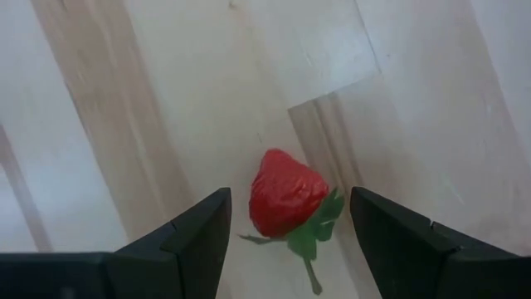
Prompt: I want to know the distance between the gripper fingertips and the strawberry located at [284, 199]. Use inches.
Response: 0.8 inches.

